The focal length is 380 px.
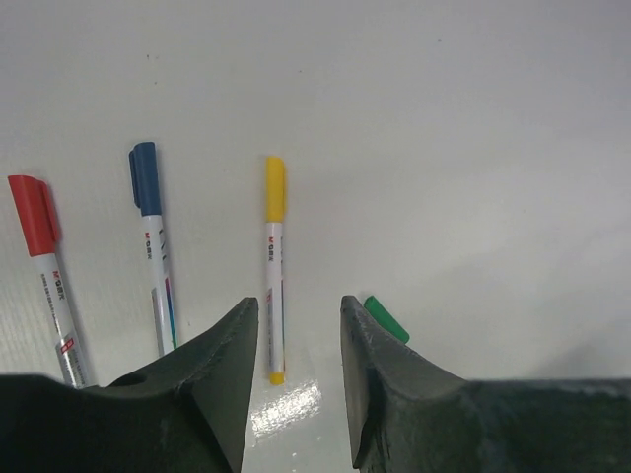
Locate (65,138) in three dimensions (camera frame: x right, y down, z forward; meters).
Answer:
(-0.139, -0.055, 0.207)

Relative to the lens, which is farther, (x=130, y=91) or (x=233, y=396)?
(x=130, y=91)

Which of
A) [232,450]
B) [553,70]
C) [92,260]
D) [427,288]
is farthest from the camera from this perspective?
[553,70]

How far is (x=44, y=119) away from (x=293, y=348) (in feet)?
0.632

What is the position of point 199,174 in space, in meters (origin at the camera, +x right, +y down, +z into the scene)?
(-0.074, -0.040, 0.233)

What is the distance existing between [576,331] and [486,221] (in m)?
0.143

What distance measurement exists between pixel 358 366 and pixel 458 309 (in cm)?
23.3

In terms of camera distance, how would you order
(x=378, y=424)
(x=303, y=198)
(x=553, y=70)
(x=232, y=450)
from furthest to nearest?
1. (x=553, y=70)
2. (x=303, y=198)
3. (x=232, y=450)
4. (x=378, y=424)

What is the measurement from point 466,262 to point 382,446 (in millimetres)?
266

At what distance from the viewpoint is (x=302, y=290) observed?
0.252m

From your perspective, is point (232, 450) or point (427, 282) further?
point (427, 282)

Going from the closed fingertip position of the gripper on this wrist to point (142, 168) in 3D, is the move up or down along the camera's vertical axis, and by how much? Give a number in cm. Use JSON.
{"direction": "up", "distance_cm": 6.5}

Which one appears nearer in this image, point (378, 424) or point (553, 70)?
point (378, 424)

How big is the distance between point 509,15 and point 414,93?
0.144 metres

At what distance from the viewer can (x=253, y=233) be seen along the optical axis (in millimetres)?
243

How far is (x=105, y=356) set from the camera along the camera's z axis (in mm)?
206

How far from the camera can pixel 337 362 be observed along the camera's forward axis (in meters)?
0.257

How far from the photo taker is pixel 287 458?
0.239 metres

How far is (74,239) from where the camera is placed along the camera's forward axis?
0.672 feet

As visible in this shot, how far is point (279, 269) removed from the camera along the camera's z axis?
241mm

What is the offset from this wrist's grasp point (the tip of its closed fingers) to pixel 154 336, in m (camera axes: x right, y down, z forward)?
(-0.086, 0.030, 0.068)

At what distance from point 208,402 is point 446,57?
32.7 cm

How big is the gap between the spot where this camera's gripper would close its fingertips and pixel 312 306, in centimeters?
10.7

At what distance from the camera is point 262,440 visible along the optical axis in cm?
23.4

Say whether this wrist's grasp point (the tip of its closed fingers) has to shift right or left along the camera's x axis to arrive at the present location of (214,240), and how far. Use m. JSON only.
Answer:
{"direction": "left", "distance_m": 0.056}

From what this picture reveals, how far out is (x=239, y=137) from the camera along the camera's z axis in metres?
0.244

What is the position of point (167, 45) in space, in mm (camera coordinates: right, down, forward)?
(-94, -118, 232)
